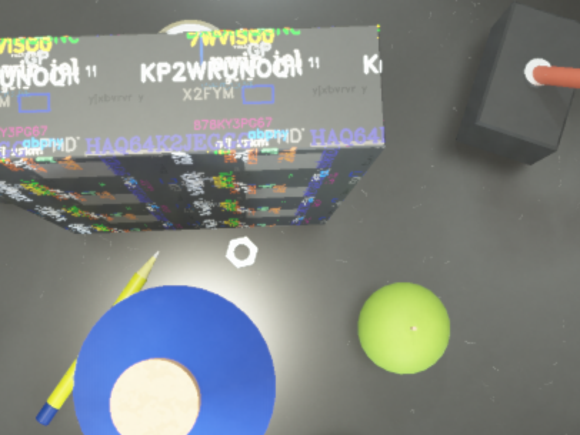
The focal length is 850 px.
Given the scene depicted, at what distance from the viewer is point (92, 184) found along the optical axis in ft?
1.291

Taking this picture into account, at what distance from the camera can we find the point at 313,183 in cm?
42.0

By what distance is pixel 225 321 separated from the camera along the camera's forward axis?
0.355 metres

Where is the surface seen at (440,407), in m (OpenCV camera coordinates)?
(0.105, 0.133, 0.601)

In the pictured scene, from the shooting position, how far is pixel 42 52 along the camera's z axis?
1.096ft

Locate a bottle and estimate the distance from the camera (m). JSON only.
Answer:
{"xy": [172, 390], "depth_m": 0.289}

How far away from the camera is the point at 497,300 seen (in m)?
0.612

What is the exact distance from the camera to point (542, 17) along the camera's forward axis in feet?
1.895

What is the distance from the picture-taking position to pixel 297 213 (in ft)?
1.768

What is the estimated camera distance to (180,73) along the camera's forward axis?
33.6 cm
